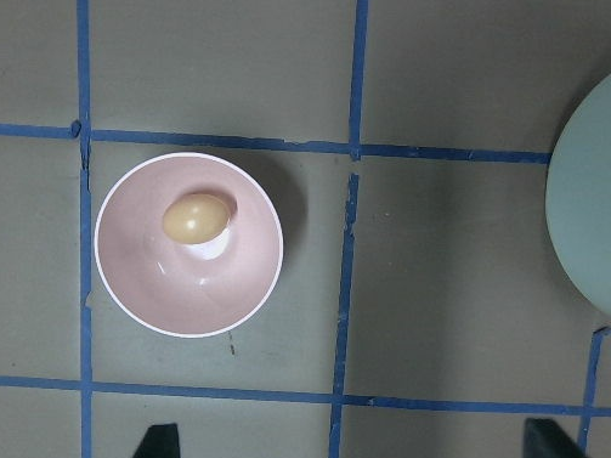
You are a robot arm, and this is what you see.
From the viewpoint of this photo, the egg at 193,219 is 46.9 cm away.
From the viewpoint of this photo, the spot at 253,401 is 53.2 cm away.
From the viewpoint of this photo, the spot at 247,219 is 48.8 cm away.
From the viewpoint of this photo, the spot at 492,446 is 53.9 cm away.
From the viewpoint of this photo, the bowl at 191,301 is 48.8 cm away.
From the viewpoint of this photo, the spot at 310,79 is 48.7 cm away.
